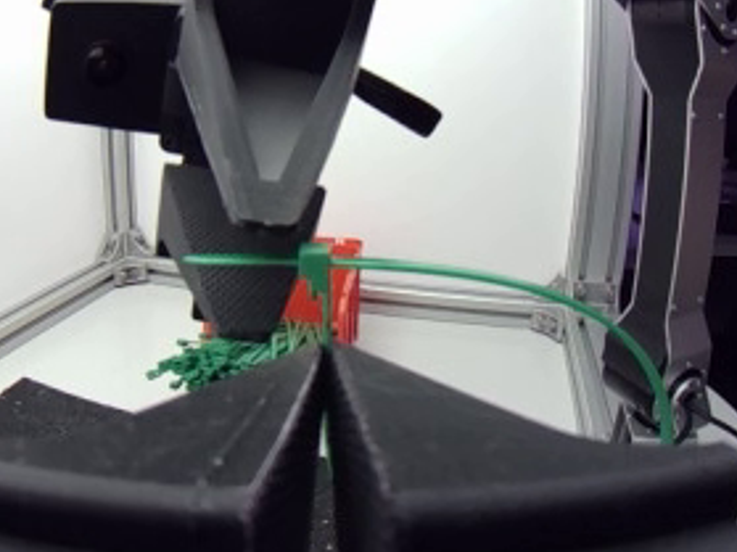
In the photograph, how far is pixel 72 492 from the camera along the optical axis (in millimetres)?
39

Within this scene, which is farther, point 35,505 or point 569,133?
point 569,133

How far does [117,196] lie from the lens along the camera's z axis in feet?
2.96

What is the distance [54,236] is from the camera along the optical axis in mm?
800

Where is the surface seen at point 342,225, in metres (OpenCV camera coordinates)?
(-0.038, -0.073, 0.872)

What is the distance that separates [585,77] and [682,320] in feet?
1.36

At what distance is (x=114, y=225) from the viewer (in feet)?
3.01

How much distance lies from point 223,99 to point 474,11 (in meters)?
0.70

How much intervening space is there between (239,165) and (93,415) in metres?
0.52

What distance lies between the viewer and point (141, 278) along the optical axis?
3.024 ft

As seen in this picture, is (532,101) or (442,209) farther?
(442,209)

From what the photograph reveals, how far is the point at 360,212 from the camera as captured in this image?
0.86m

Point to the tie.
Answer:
[563, 297]

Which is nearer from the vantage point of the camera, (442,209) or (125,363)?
(125,363)

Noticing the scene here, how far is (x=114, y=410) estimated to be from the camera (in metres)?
0.56

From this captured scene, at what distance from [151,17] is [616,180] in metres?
0.69

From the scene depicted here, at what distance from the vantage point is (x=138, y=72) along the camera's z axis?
7.05 inches

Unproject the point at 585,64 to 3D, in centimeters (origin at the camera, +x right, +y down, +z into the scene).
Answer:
(28.7, -26.7, 71.1)
